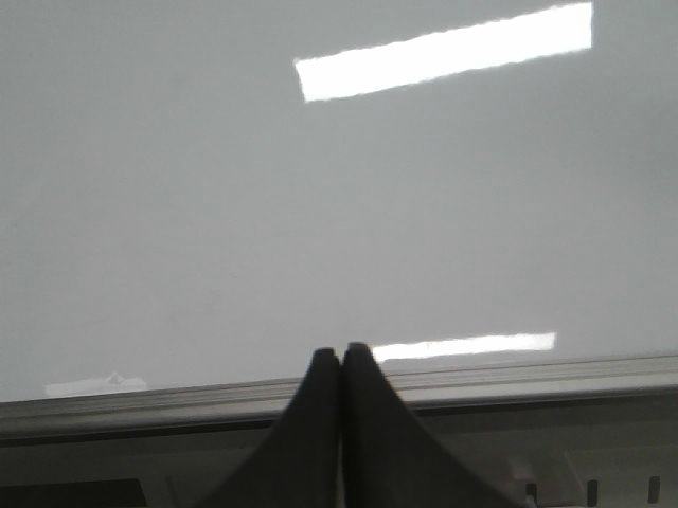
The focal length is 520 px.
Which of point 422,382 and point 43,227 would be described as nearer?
point 422,382

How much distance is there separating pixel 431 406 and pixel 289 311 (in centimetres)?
9.7

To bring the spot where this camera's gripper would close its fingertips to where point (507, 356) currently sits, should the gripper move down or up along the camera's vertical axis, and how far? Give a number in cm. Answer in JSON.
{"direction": "down", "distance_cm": 3.0}

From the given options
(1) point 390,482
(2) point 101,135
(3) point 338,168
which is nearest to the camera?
(1) point 390,482

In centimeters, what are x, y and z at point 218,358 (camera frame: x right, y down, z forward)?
(-7.4, 6.9, 30.9)

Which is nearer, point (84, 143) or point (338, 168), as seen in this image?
point (338, 168)

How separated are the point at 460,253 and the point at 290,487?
0.804 feet

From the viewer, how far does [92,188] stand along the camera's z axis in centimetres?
34.1

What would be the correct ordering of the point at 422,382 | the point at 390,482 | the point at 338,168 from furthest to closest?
the point at 338,168
the point at 422,382
the point at 390,482

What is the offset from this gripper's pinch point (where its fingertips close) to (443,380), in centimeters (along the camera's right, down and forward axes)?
(5.4, 4.4, 17.0)

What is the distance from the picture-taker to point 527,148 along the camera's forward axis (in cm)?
29.9

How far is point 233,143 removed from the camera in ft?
1.084

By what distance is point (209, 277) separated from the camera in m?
0.319

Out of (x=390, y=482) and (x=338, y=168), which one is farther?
(x=338, y=168)

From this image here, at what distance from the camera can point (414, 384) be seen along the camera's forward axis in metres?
0.288

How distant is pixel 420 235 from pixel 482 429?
115 millimetres

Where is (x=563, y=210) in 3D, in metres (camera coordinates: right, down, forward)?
(0.123, -0.018, 0.292)

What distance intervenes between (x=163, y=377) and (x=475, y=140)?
0.232 m

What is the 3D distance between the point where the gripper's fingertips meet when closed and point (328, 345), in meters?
0.186

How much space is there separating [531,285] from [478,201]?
55 millimetres

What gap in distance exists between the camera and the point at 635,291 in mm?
282

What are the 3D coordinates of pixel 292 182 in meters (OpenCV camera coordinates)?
(-0.031, -0.037, 0.320)

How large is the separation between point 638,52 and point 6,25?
1.366 feet

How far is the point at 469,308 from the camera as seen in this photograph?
0.292m

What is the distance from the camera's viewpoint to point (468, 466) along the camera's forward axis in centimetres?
35.3

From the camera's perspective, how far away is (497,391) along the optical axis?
28.0 cm

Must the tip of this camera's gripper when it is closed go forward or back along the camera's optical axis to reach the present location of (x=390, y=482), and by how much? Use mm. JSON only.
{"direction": "back", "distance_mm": 51}
